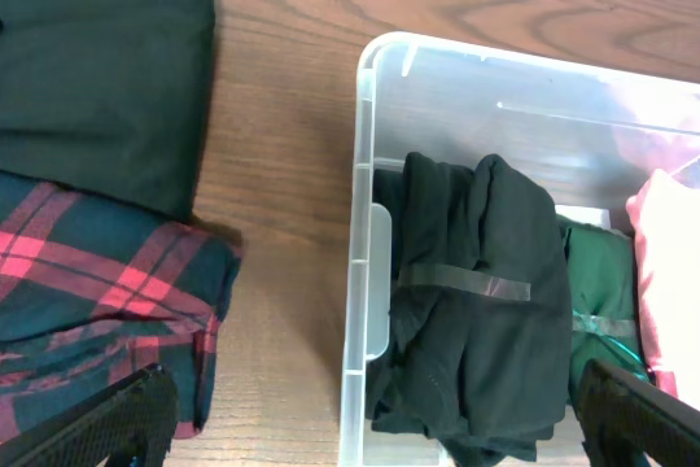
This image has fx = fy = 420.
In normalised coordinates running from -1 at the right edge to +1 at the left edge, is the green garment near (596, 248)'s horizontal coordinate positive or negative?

negative

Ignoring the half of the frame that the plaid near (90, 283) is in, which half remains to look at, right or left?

right

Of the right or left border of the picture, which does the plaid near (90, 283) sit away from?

right

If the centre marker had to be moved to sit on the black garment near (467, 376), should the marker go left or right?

right

